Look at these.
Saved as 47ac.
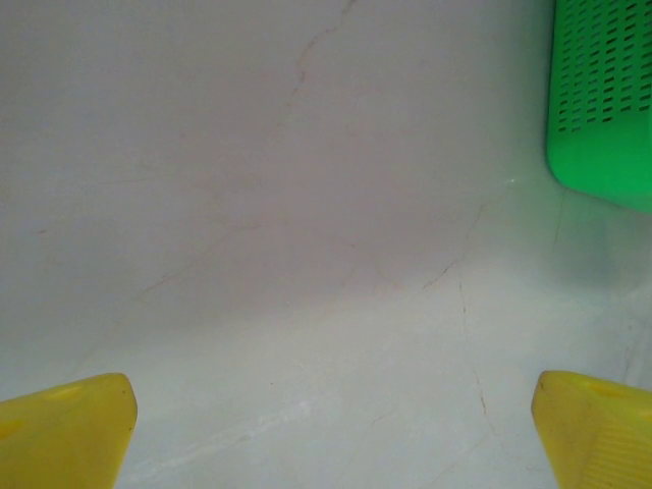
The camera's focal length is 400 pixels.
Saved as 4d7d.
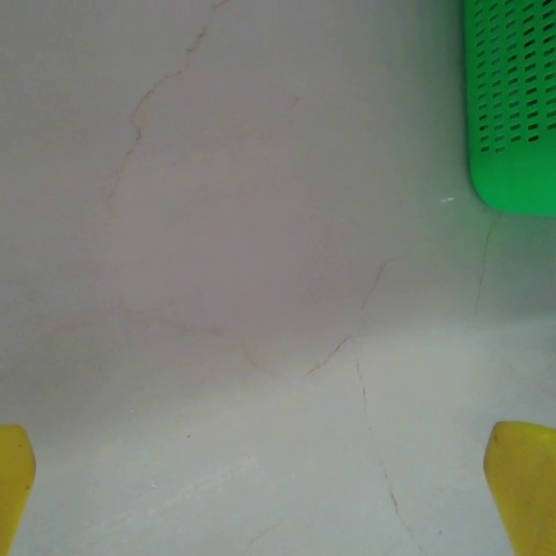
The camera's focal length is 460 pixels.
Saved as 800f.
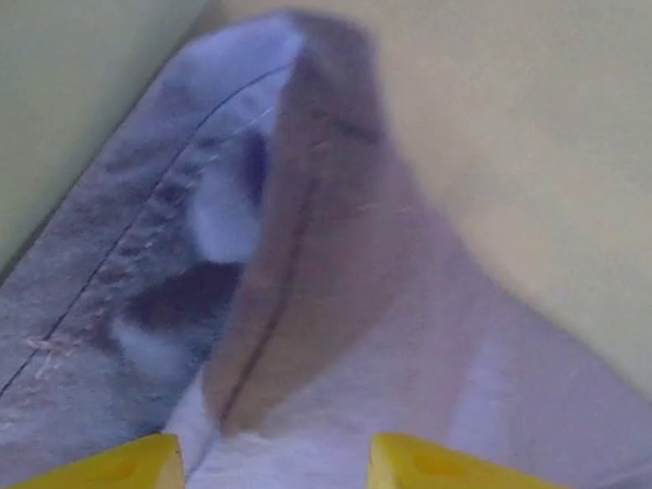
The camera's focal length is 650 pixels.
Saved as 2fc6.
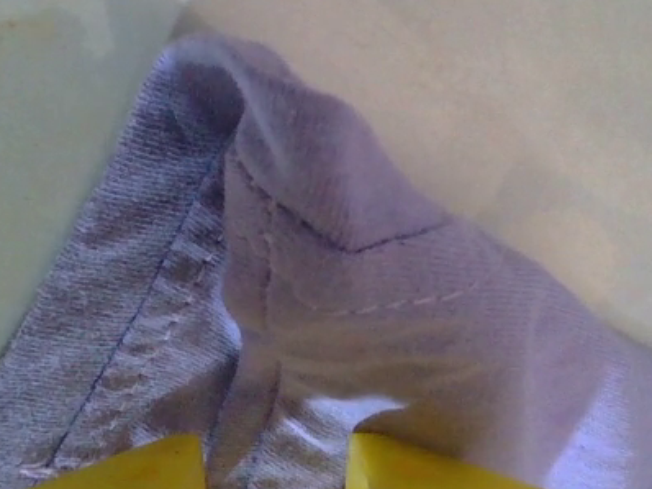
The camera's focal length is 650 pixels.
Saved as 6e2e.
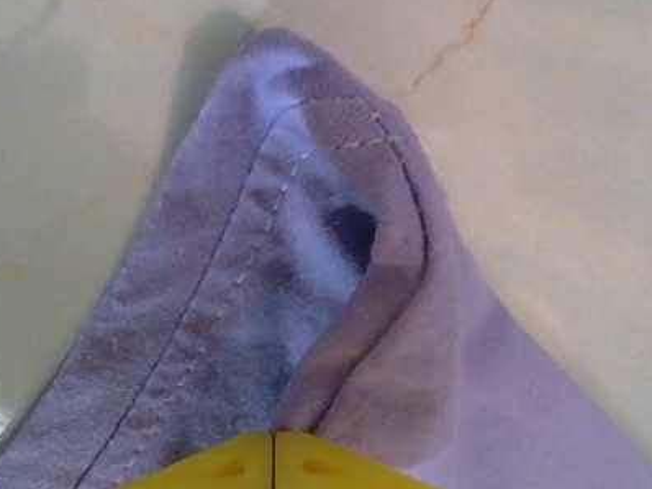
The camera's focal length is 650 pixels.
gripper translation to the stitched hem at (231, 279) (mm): left by 7 / up by 23 / forward by 14
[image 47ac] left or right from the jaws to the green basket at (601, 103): right
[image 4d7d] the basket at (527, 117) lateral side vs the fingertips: right
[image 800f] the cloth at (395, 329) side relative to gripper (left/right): right
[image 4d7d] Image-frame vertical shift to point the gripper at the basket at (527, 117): up
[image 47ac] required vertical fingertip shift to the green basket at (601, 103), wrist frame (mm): up by 39
